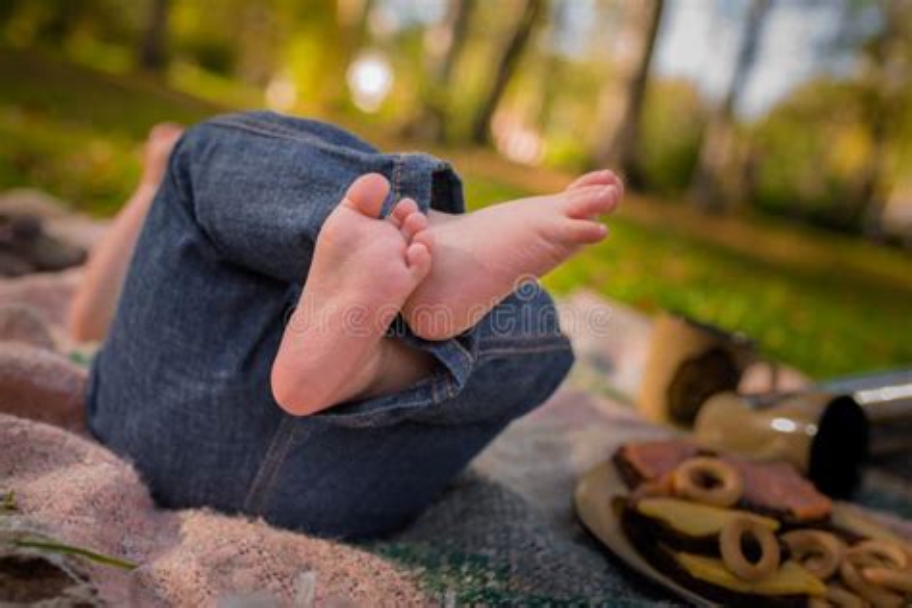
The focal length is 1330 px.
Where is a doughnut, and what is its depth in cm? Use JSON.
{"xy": [707, 481], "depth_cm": 80.9}
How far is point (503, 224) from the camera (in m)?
0.61
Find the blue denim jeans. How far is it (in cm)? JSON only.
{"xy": [243, 316], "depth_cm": 67.0}
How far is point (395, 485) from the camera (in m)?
0.73
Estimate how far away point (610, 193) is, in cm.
60.5
